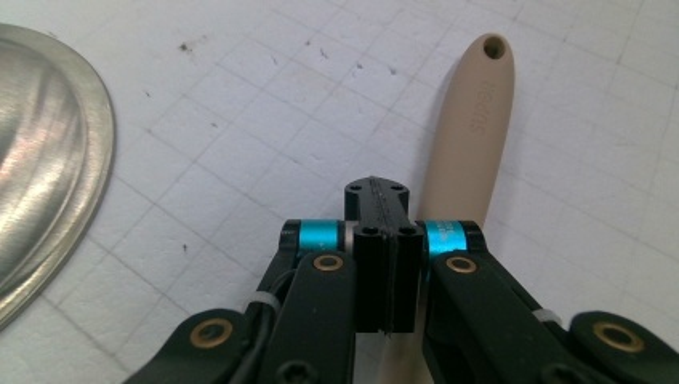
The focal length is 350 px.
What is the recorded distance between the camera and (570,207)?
0.120 metres

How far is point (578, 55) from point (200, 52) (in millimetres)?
164

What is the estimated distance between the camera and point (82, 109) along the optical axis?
12.9cm

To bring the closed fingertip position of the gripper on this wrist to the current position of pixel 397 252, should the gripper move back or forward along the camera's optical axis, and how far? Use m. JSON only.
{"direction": "back", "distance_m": 0.041}

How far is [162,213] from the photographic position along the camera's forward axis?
0.115 metres

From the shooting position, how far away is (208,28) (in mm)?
152

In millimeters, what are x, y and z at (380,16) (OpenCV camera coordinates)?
(19, -80, 158)

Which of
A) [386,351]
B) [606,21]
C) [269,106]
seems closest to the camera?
[386,351]

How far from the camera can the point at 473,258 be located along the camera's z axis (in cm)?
7.1

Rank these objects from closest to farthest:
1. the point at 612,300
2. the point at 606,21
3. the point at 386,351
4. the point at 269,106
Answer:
the point at 386,351 < the point at 612,300 < the point at 269,106 < the point at 606,21

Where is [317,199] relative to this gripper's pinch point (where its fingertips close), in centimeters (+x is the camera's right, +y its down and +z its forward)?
(-1.7, -0.5, 0.6)

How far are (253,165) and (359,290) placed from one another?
0.220 feet

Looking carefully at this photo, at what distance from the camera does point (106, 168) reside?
4.76 inches

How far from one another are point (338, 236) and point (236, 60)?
0.335 feet

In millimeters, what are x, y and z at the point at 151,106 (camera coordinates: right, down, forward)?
(-73, -33, 134)

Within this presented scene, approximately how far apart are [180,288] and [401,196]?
7.2cm

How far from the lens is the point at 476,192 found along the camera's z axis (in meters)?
0.104

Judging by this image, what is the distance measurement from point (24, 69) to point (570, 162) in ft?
0.693

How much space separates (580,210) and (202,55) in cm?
15.7

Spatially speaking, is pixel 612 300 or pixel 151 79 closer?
pixel 612 300

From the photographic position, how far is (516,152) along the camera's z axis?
5.09 inches

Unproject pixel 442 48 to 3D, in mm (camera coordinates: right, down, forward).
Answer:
(45, -63, 151)

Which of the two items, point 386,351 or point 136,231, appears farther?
point 136,231

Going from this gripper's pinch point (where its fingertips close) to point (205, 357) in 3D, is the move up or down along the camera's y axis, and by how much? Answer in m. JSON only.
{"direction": "down", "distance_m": 0.016}

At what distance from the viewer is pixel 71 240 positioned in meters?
0.110

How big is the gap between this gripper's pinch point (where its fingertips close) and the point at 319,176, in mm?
23
